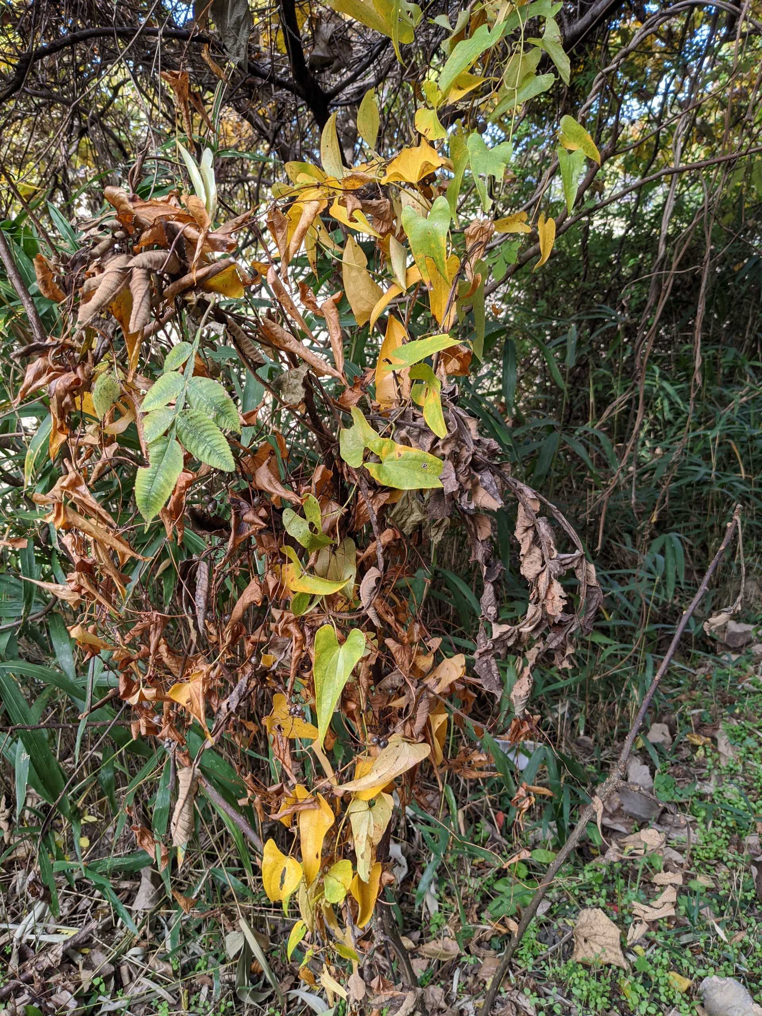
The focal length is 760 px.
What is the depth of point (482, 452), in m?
0.577
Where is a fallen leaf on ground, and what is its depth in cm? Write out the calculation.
Location: (597, 939)
Edge pixels: (581, 911), (623, 969)
Size in pixels = √((623 - 581)² + (969 - 911)²) = 72 px
Actual size ≈ 9.5 cm
Depth = focal length × actual size / size in pixels = 760 × 9.5 / 72 = 100.3 cm
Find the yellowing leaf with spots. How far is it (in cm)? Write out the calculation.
Location: (313, 832)
Edge pixels: (311, 884), (315, 795)
Size in pixels = √((315 - 311)² + (884 - 795)²) = 89 px
Actual size ≈ 7.4 cm
Depth = focal length × actual size / size in pixels = 760 × 7.4 / 89 = 63.2 cm
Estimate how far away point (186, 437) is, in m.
0.469
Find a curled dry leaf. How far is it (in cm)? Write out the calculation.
Location: (388, 765)
Edge pixels: (341, 790), (428, 745)
Size in pixels = √((428 - 341)² + (790 - 745)²) = 98 px
Actual size ≈ 7.7 cm
Depth = focal length × actual size / size in pixels = 760 × 7.7 / 98 = 59.7 cm
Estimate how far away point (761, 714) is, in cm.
136.7
